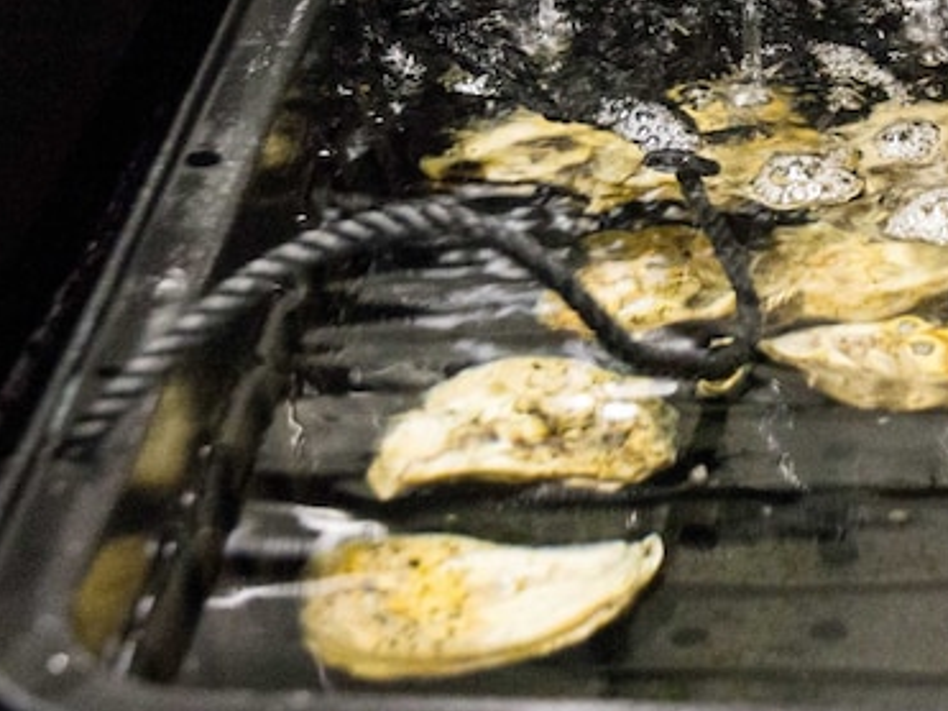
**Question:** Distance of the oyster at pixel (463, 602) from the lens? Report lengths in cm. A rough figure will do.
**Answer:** about 85 centimeters

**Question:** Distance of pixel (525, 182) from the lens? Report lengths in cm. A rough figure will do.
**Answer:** about 102 centimeters

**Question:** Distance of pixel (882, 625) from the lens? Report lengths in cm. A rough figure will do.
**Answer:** about 86 centimeters

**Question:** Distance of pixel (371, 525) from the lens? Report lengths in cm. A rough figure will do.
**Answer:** about 88 centimeters

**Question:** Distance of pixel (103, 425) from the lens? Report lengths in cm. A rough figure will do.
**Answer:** about 86 centimeters

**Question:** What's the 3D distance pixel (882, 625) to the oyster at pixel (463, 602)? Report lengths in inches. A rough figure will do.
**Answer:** about 5 inches

